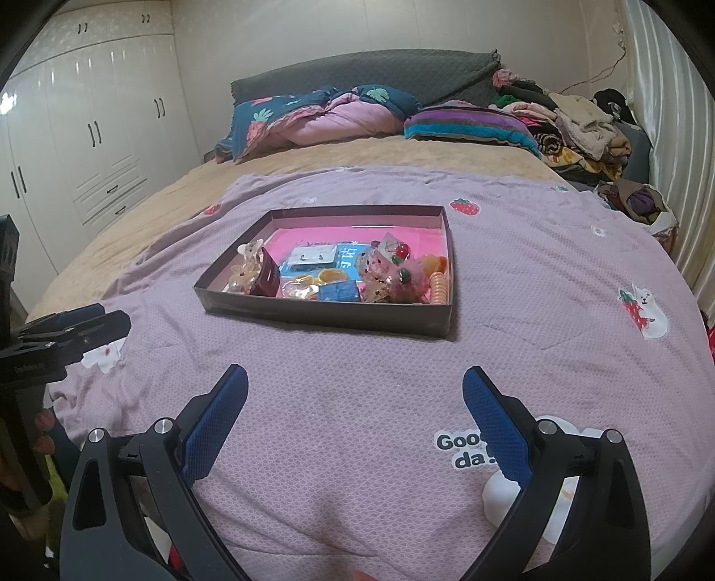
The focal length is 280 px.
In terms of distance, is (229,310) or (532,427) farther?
(229,310)

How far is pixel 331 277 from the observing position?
321 millimetres

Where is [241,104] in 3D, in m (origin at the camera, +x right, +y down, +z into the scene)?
(-0.647, -1.080, 1.197)

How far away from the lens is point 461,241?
1.217ft

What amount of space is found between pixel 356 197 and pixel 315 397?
0.422 metres

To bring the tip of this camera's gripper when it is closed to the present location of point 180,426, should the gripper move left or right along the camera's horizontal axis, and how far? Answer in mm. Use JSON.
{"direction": "left", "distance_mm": 55}

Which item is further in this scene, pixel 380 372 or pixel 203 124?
pixel 203 124

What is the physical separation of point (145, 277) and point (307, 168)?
620 mm

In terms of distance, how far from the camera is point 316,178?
662 millimetres

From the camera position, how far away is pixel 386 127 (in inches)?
46.38

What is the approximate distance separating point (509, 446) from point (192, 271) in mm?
474

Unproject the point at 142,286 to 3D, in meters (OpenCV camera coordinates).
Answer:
(-0.403, -0.014, 0.407)

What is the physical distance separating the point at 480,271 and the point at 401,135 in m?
1.171

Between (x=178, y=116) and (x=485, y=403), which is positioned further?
(x=178, y=116)

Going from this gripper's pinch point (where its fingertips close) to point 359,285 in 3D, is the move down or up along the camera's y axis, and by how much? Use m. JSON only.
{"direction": "up", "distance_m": 0.046}

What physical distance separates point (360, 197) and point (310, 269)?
23.6cm

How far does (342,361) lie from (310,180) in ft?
1.811

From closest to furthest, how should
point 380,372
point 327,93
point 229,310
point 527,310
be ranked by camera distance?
point 380,372
point 527,310
point 229,310
point 327,93

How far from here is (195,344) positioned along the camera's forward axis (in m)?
0.276

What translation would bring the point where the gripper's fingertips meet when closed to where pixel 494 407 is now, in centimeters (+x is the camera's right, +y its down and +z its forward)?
(4.7, 0.3, -4.8)

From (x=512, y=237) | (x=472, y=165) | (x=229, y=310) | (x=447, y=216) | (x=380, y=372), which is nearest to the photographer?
(x=380, y=372)

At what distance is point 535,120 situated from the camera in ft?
3.508

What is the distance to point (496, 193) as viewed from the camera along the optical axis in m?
0.504

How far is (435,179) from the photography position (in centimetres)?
58.6

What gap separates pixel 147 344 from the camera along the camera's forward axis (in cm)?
28.0

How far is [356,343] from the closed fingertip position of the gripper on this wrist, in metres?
0.128

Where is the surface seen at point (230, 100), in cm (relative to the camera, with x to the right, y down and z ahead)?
(-117.7, -182.4, 191.3)
